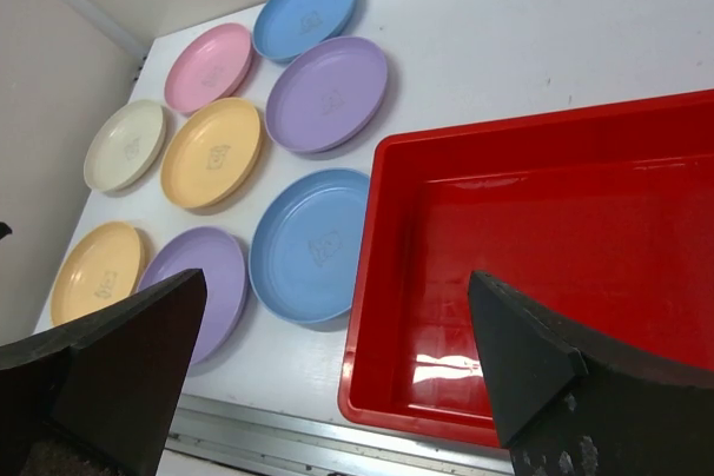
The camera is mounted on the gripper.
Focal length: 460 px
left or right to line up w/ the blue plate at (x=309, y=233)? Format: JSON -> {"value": "left"}
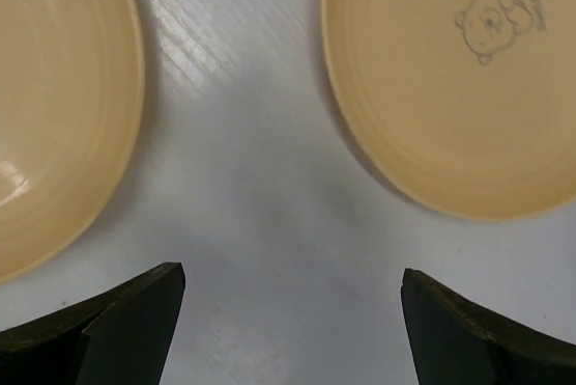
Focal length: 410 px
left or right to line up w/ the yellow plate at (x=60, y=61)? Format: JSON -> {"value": "left"}
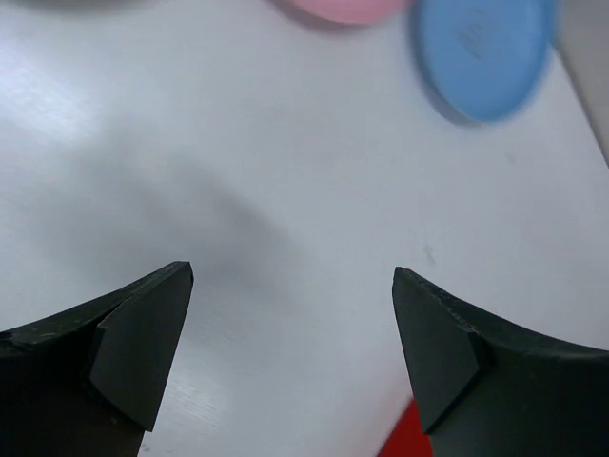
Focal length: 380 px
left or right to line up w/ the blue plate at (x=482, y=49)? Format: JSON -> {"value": "right"}
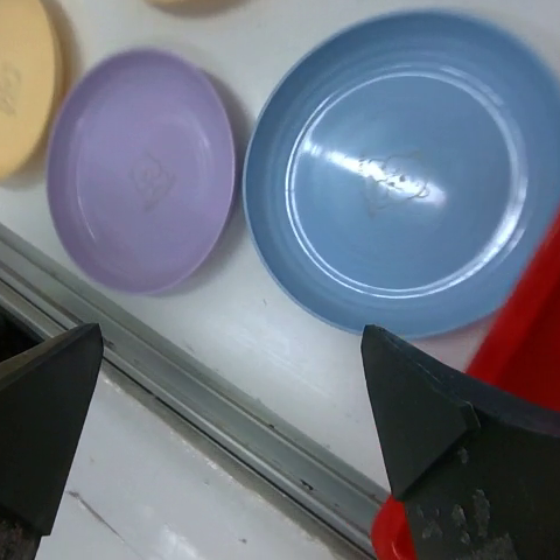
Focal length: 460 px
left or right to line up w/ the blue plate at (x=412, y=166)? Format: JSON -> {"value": "right"}
